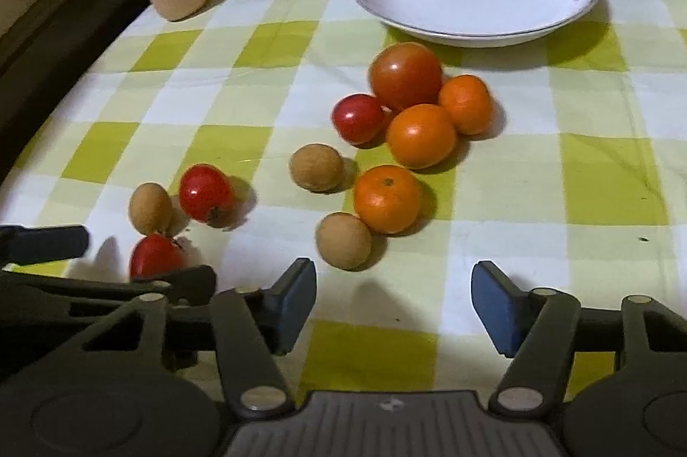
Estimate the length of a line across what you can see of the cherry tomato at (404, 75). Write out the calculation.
Physical span: about 4.0 cm
Opposite edges: (369, 83), (441, 68)
Span in the image = sqrt((441 - 369)^2 + (83 - 68)^2) = 74 px
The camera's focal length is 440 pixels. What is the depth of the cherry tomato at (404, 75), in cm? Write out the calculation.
Distance from the camera = focal length * physical span / span in the image = 440 * 4.0 / 74 = 23.8 cm
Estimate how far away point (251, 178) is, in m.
0.243
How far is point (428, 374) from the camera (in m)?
0.167
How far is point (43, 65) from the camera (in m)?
0.313
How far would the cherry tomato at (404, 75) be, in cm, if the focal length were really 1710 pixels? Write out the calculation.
Distance from the camera = focal length * physical span / span in the image = 1710 * 4.0 / 74 = 92.4 cm
